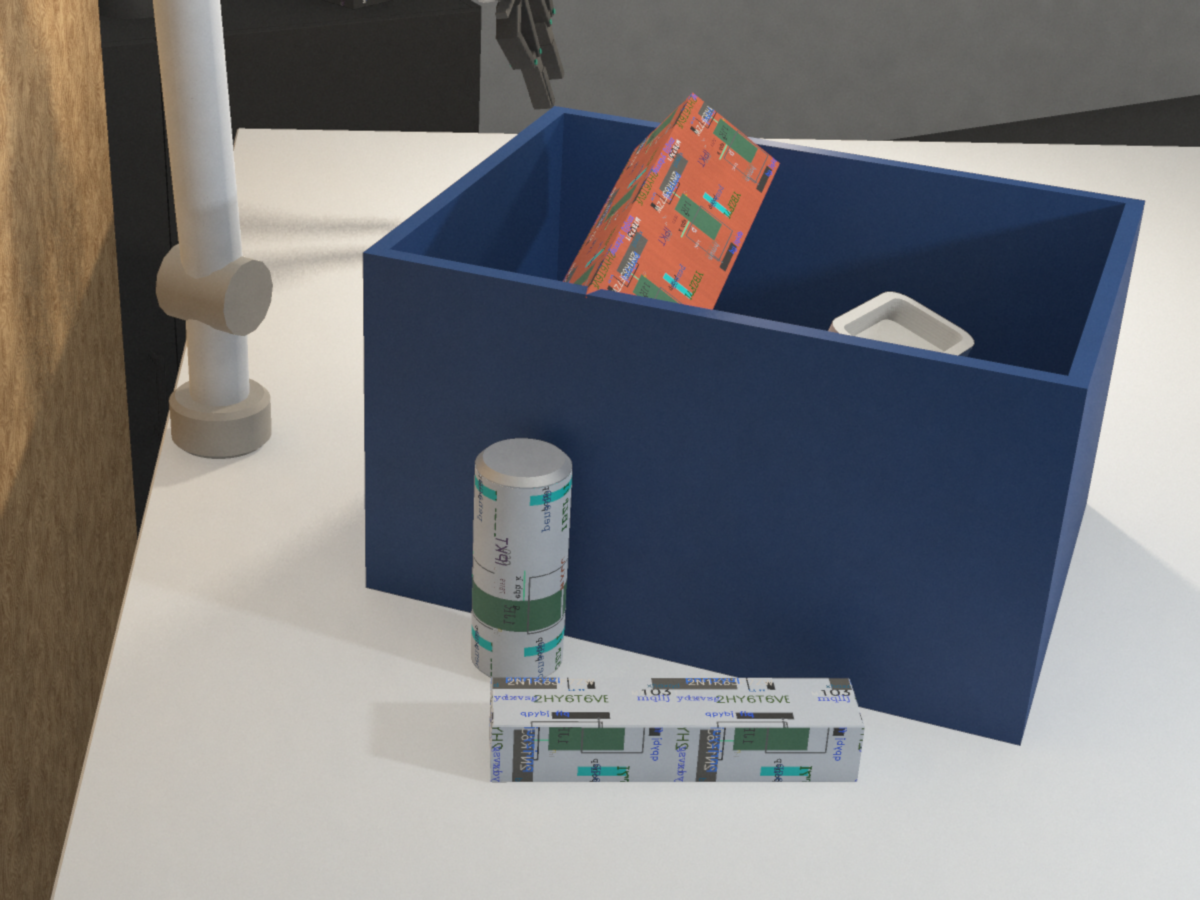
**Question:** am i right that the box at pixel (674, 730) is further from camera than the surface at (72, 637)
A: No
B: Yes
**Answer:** A

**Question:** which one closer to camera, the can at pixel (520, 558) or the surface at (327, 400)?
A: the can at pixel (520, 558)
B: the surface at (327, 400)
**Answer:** A

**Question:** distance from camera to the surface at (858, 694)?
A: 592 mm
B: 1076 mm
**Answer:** B

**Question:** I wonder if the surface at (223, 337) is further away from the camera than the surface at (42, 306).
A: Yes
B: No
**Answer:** B

